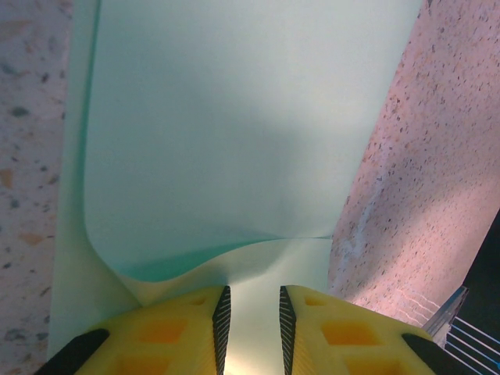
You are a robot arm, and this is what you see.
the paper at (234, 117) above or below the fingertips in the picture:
above
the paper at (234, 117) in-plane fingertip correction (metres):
left: 0.005 and up: 0.055
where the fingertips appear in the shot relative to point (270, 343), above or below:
above
